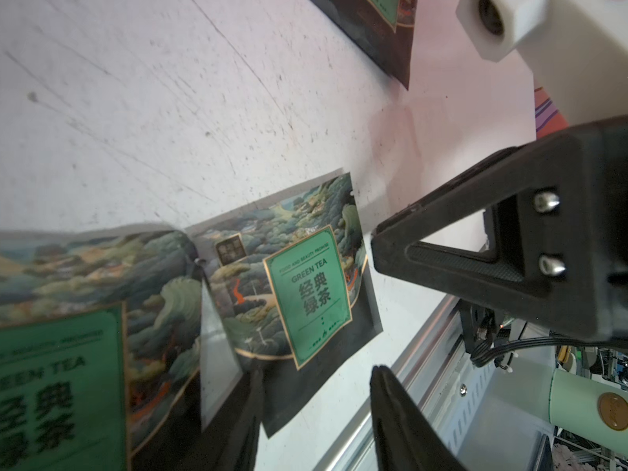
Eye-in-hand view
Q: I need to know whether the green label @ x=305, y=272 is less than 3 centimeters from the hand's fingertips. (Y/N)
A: N
